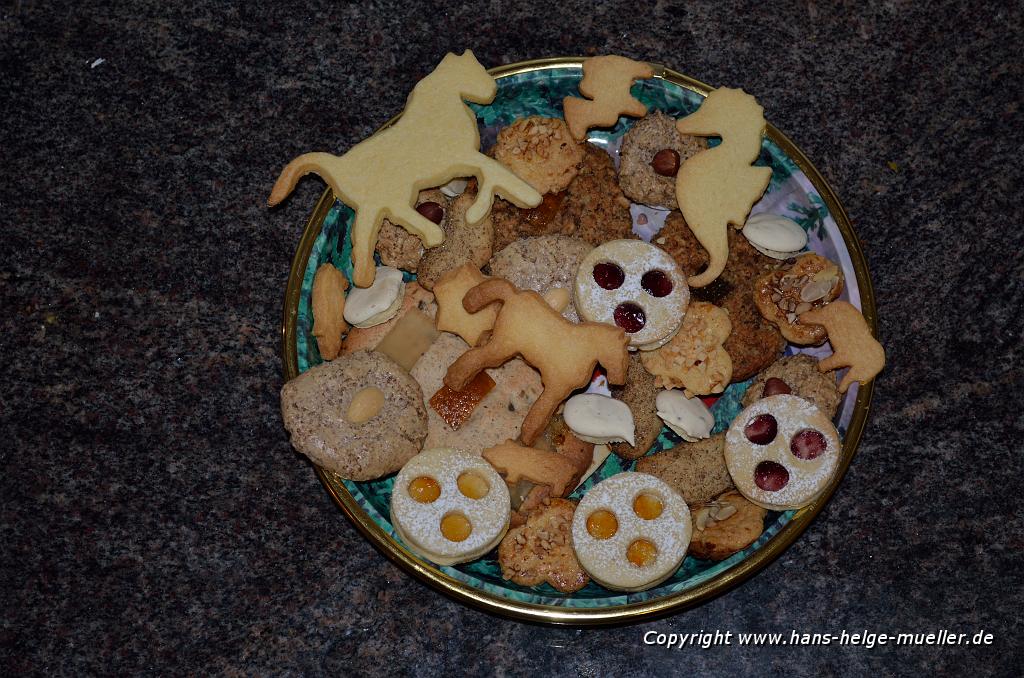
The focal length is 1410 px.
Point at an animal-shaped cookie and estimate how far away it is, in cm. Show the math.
Location: (415, 162)
Edges: (271, 205), (497, 90)
Size in pixels = √((497 − 271)² + (205 − 90)²) = 254 px
Actual size ≈ 11.0 cm
Distance = focal length × actual size / size in pixels = 1410 × 11.0 / 254 = 61.1 cm
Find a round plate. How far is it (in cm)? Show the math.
Location: (695, 574)
Edges: (470, 602), (708, 86)
Size in pixels = √((708 − 470)² + (602 − 86)²) = 568 px
Actual size ≈ 25.1 cm
Distance = focal length × actual size / size in pixels = 1410 × 25.1 / 568 = 62.3 cm
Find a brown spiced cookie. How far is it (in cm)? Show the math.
Location: (730, 294)
Edges: (677, 212), (769, 364)
Size in pixels = √((769 − 677)² + (364 − 212)²) = 178 px
Actual size ≈ 8.0 cm
Distance = focal length × actual size / size in pixels = 1410 × 8.0 / 178 = 63.4 cm
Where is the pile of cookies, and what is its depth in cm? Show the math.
Location: (572, 333)
Edges: (270, 200), (834, 415)
Size in pixels = √((834 − 270)² + (415 − 200)²) = 604 px
Actual size ≈ 26.3 cm
Distance = focal length × actual size / size in pixels = 1410 × 26.3 / 604 = 61.4 cm
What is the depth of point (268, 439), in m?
0.70
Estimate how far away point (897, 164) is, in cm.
71.8
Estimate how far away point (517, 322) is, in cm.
59.4
